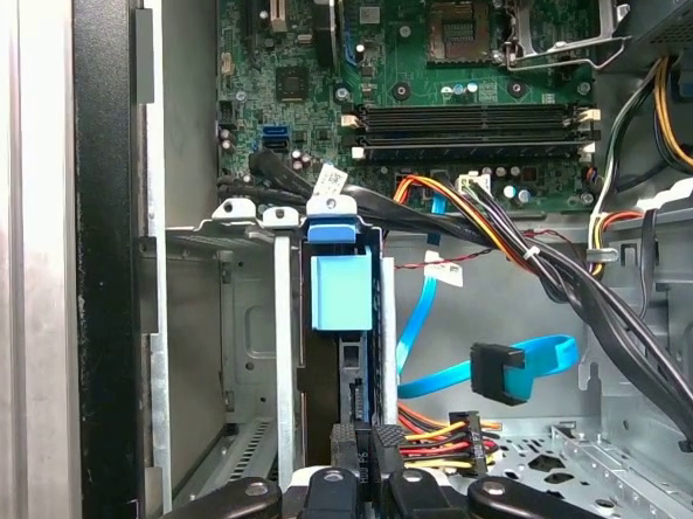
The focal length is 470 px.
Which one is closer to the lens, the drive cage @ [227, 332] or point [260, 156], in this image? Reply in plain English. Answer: When the drive cage @ [227, 332] and point [260, 156] are compared by distance to the camera, the closer is point [260, 156].
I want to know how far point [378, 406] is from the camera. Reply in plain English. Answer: Along the camera's viewing axis, point [378, 406] is 172 millimetres out.
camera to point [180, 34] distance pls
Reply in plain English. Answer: Measured from the camera, point [180, 34] is 240 millimetres away.
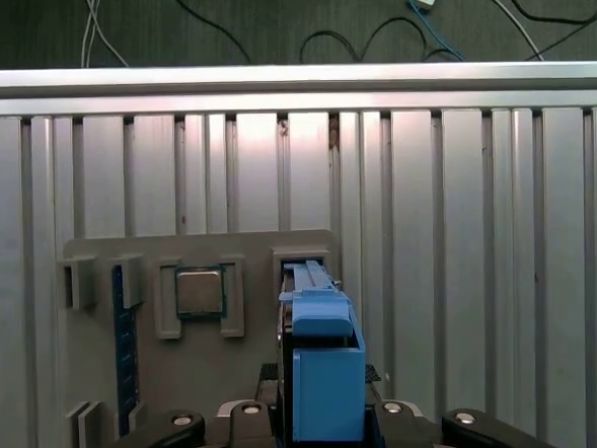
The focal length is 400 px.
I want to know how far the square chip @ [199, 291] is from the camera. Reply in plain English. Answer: Along the camera's viewing axis, the square chip @ [199, 291] is 289 millimetres out.
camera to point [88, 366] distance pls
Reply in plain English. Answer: Measured from the camera, point [88, 366] is 300 millimetres away.
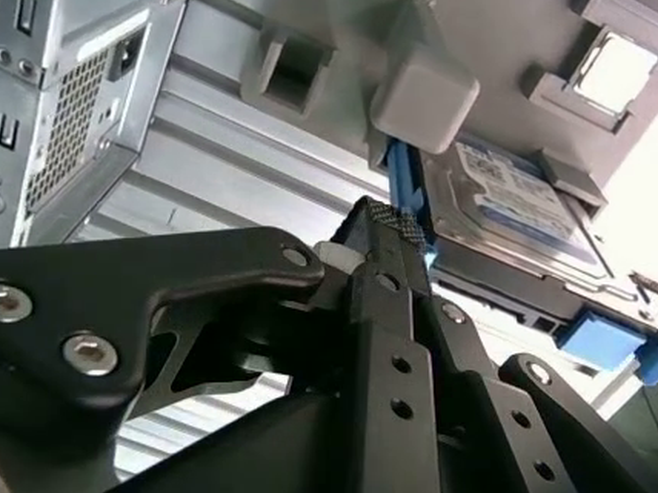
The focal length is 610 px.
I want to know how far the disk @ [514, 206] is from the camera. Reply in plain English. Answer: Along the camera's viewing axis, the disk @ [514, 206] is 272 millimetres out.
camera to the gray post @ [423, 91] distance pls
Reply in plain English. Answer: Measured from the camera, the gray post @ [423, 91] is 202 millimetres away.
